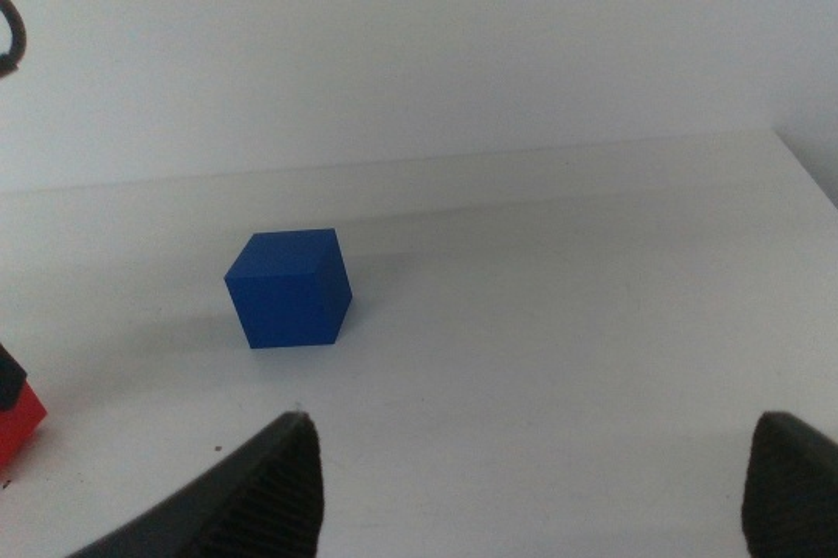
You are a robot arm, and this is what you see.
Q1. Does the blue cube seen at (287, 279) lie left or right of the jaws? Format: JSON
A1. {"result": "left"}

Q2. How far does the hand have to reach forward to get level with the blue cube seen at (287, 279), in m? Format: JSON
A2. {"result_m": 0.266}

